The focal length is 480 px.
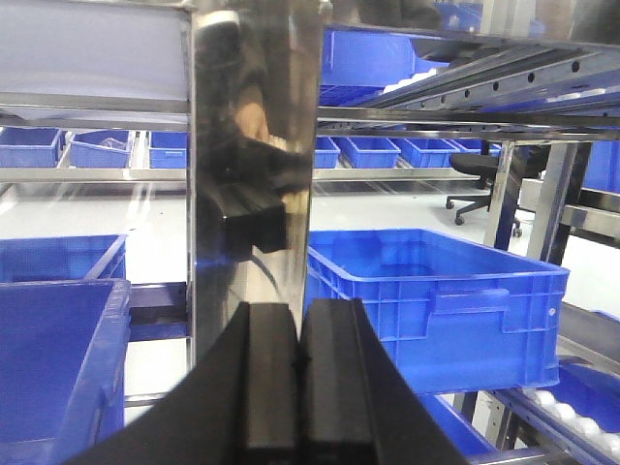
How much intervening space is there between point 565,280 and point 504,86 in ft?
1.199

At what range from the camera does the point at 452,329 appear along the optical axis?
618 millimetres

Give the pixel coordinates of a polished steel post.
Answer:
[253,145]

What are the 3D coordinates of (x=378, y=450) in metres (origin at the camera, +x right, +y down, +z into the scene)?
(0.011, 0.034, 0.068)

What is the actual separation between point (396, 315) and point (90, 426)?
406 mm

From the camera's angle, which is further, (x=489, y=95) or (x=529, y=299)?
(x=529, y=299)

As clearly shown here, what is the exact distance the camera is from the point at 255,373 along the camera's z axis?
0.302 ft

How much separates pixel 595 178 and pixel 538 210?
0.184 m

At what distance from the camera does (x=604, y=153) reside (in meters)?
1.044

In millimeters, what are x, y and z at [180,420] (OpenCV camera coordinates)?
(-18, 32, 73)

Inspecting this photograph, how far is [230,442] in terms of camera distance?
0.069 m

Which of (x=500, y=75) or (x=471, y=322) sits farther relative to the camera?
(x=471, y=322)

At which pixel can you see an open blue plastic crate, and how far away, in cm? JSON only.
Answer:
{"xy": [436, 292], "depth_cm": 60.0}

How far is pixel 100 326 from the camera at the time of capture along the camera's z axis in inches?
14.17

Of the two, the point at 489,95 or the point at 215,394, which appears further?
the point at 489,95

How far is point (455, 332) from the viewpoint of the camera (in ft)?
2.032

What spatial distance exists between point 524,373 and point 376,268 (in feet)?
1.299

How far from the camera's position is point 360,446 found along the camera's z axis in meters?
0.071

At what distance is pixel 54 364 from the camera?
0.481 m
